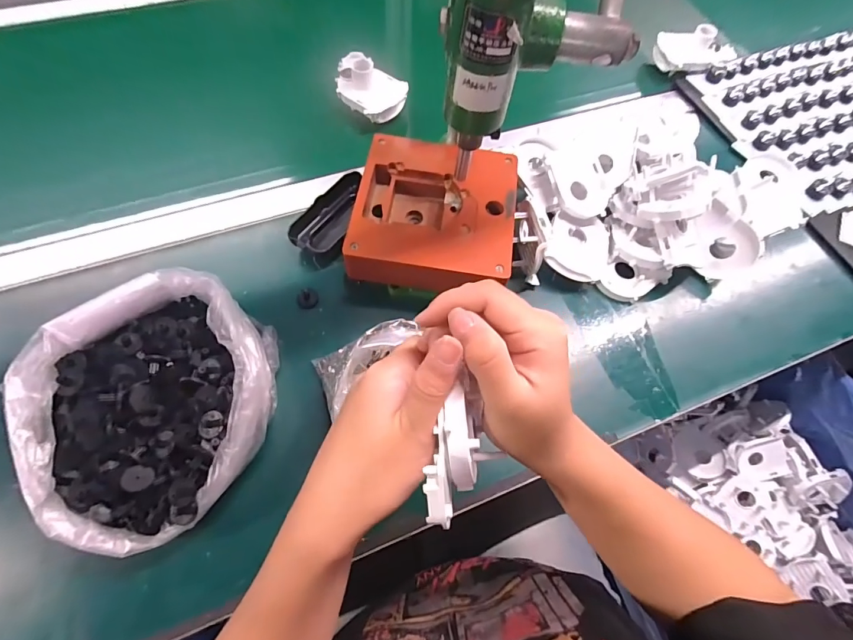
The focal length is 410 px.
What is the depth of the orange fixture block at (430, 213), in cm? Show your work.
Edges: (351, 211), (515, 211)
Actual size ≈ 16.2 cm
Apparent size = 515 − 351 = 164 px
Distance = focal length × actual size ÷ apparent size = 410 × 16.2 ÷ 164 = 40.5 cm
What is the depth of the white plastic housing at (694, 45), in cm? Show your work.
Edges: (653, 61), (732, 45)
Actual size ≈ 11.4 cm
Apparent size = √((732 − 653)² + (61 − 45)²) = 81 px
Distance = focal length × actual size ÷ apparent size = 410 × 11.4 ÷ 81 = 57.7 cm
